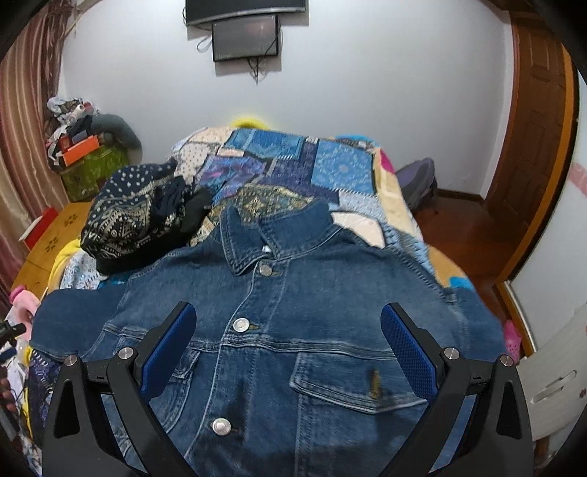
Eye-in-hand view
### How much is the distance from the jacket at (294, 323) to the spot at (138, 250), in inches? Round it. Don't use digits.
Twelve inches.

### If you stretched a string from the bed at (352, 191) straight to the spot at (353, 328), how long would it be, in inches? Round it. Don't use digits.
Nineteen inches.

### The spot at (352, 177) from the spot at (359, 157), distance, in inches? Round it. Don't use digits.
Four inches.

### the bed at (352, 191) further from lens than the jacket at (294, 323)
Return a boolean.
True

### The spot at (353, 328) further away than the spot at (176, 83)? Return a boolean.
False

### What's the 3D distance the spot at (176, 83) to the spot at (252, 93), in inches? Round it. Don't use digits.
Twenty-one inches.

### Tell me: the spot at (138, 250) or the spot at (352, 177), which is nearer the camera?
The spot at (138, 250).

